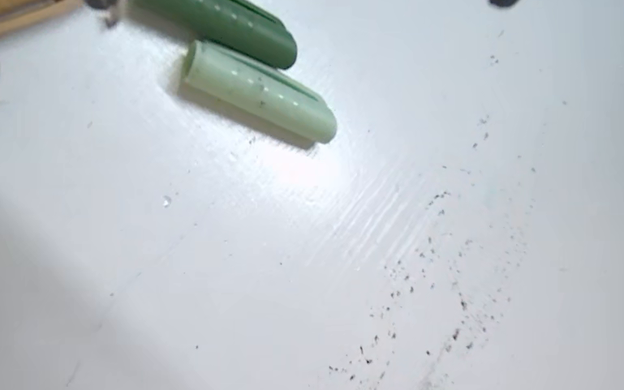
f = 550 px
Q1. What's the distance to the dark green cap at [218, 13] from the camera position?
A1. 0.190 m

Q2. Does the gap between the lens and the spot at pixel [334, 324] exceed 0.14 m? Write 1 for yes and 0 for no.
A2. 1

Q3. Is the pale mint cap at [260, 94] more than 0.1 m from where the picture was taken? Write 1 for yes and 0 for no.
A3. 1

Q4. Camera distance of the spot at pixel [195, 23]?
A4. 0.188 m

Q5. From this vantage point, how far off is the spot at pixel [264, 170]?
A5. 0.203 m

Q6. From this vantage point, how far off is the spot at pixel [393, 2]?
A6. 0.246 m

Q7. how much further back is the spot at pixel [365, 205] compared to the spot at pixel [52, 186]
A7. 0.063 m

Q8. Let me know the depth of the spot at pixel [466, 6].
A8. 0.270 m

